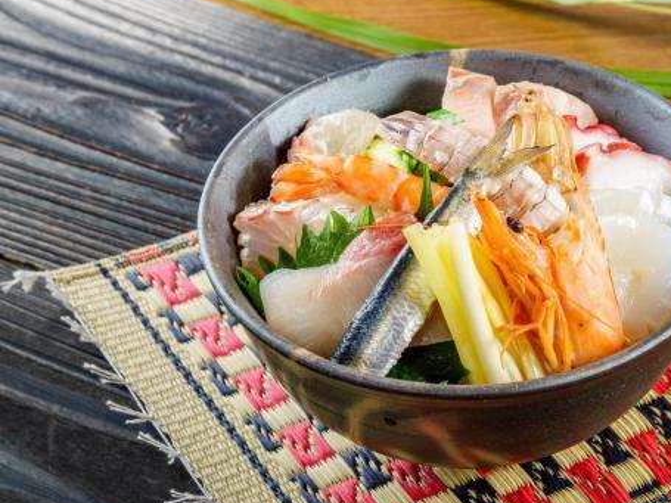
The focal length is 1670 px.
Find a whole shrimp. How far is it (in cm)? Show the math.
Location: (572, 238)
Edge pixels: (534, 93), (605, 356)
Size in pixels = sqrt((605 - 534)**2 + (356 - 93)**2) = 272 px
Real size ~ 8.3 cm
Depth = focal length * real size / size in pixels = 1670 * 8.3 / 272 = 51.0 cm
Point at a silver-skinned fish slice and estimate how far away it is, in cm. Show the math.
Location: (406, 276)
Edge pixels: (356, 368), (509, 120)
Size in pixels = sqrt((509 - 356)**2 + (368 - 120)**2) = 291 px
Real size ~ 8.7 cm
Depth = focal length * real size / size in pixels = 1670 * 8.7 / 291 = 49.9 cm
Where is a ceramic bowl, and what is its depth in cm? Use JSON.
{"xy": [469, 404], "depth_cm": 47.6}
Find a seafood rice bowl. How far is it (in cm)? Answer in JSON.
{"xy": [471, 247], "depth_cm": 50.4}
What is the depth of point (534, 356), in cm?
50.1
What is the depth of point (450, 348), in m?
0.515
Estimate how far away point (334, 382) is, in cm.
48.3
